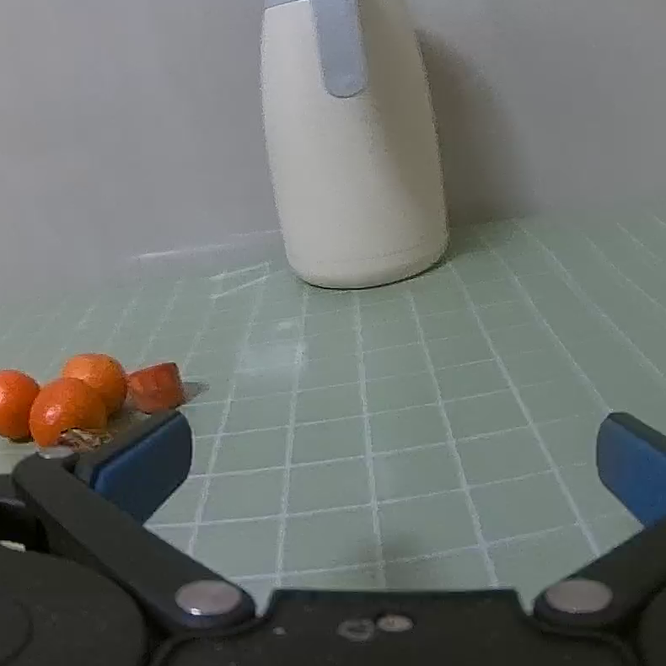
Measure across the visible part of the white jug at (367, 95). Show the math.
True span: about 12.0 cm
Opposite edges: (263, 111), (428, 86)
Apparent span = sqrt((428 - 263)^2 + (111 - 86)^2) = 167 px
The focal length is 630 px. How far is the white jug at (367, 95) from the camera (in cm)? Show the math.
Distance = focal length * true span / apparent span = 630 * 12.0 / 167 = 45.3 cm
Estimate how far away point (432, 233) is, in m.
0.46
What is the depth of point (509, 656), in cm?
4.9
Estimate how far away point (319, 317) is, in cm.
41.9
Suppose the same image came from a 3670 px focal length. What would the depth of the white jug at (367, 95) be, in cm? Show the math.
Distance = focal length * true span / apparent span = 3670 * 12.0 / 167 = 263.7 cm
